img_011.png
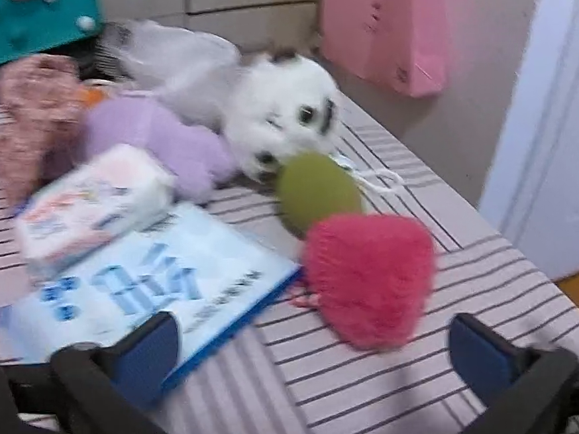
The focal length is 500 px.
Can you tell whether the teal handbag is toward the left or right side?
left

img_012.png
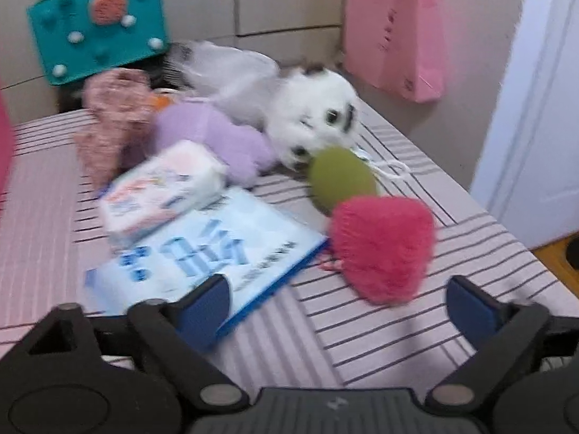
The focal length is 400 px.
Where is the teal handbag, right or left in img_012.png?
left

